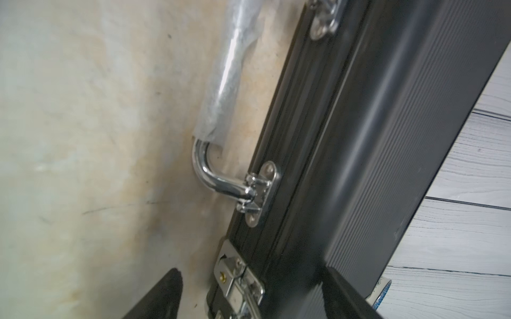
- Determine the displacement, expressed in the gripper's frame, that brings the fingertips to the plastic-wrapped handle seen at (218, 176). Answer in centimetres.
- left by 1.9 centimetres / up by 4.1 centimetres / forward by 2.2 centimetres
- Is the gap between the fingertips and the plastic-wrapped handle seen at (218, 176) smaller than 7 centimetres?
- yes
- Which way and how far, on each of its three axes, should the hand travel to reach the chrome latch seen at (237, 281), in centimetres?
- left by 0.9 centimetres / down by 1.1 centimetres / forward by 0.2 centimetres
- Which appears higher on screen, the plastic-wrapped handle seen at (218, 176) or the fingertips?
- the plastic-wrapped handle seen at (218, 176)
